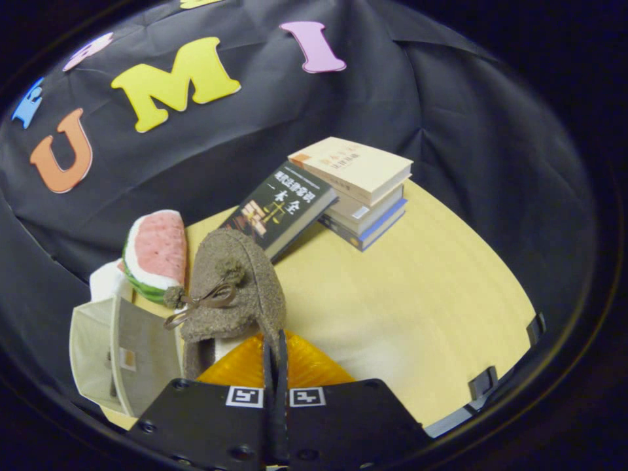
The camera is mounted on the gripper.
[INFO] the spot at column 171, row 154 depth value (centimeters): 49
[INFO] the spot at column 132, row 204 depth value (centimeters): 52
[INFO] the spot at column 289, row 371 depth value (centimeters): 8
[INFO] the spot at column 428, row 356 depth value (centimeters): 24
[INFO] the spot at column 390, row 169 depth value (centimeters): 39
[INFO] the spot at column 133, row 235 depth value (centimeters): 35
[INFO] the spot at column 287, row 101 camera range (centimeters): 53
